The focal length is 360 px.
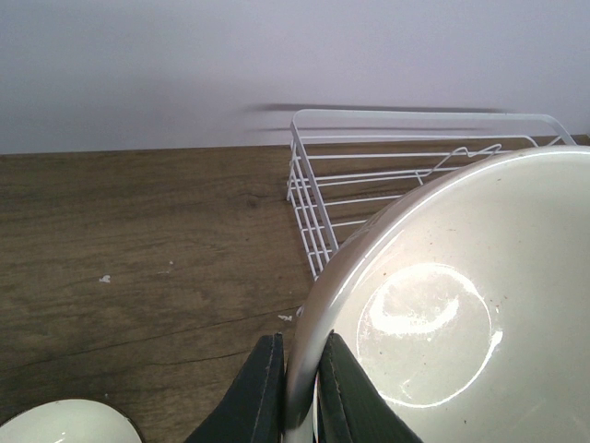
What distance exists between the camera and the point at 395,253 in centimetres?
12.1

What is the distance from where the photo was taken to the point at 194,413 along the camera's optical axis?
0.32m

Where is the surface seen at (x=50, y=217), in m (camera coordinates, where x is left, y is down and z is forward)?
(0.258, -0.008, 0.371)

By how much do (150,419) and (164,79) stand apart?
0.32 m

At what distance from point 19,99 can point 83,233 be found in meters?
0.14

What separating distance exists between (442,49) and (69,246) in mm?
467

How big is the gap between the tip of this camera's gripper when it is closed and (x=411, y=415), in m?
0.06

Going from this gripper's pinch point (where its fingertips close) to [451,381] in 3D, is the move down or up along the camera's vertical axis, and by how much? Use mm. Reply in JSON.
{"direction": "down", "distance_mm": 24}

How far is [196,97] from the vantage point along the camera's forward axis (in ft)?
1.29

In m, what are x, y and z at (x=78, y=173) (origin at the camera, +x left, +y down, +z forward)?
(0.248, -0.057, 0.404)

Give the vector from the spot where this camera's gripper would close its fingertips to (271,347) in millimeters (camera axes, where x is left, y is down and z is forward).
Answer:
(7, -7, -13)

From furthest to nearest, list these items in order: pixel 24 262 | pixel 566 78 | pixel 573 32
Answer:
pixel 566 78, pixel 573 32, pixel 24 262

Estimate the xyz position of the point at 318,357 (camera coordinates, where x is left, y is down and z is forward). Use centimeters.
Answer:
(-0.4, 2.8, 7.7)

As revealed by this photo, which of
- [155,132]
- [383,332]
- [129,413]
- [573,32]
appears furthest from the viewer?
[573,32]

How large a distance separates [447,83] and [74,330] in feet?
1.70

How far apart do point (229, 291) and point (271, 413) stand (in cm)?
32.8

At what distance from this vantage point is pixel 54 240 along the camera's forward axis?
0.36 m

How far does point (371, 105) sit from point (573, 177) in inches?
15.95

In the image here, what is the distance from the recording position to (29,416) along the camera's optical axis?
23.8 cm

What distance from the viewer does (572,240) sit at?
0.13 meters

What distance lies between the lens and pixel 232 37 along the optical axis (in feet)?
1.12

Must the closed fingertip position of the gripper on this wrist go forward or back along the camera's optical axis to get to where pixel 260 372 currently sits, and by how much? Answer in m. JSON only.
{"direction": "back", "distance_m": 0.025}

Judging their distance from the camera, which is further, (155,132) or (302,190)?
(302,190)

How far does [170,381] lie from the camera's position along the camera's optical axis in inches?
12.75

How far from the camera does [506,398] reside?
0.450 ft

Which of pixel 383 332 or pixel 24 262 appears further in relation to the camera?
pixel 24 262
